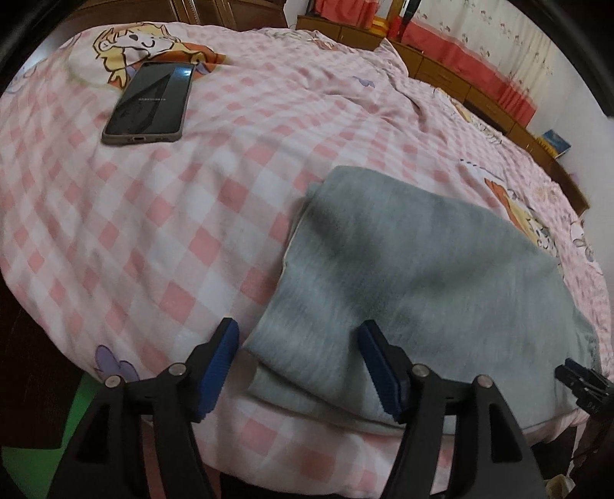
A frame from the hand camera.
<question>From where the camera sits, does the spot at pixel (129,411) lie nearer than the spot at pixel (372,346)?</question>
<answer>yep</answer>
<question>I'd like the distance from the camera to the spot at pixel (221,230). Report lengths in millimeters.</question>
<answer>124 mm</answer>
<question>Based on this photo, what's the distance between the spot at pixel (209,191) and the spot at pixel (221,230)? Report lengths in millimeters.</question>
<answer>27 mm</answer>
